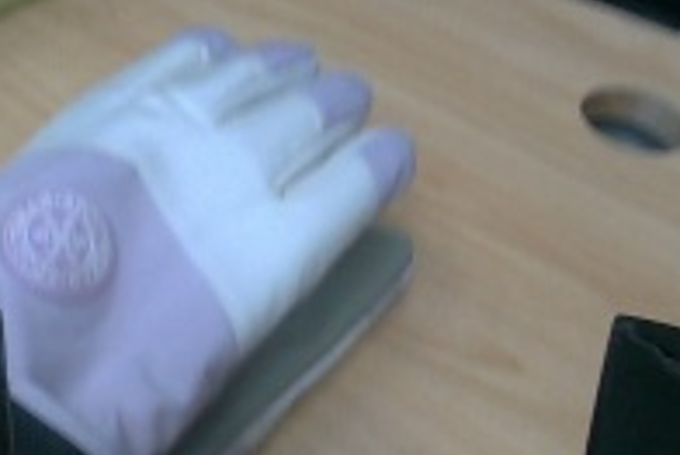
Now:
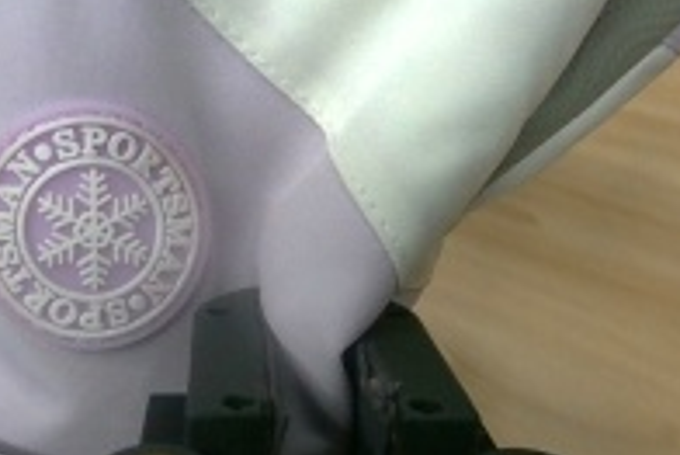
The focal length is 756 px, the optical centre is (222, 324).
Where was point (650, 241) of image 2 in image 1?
hidden
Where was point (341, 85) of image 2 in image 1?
moved
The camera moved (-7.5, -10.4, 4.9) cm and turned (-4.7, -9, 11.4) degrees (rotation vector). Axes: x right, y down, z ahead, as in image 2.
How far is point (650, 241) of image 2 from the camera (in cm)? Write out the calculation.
Same point in image 1: hidden, so can't triangulate
Depth ≈ 27.0 cm
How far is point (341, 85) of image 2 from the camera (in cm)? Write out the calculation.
Same point in image 1: it moved, so can't triangulate
Depth ≈ 8.9 cm
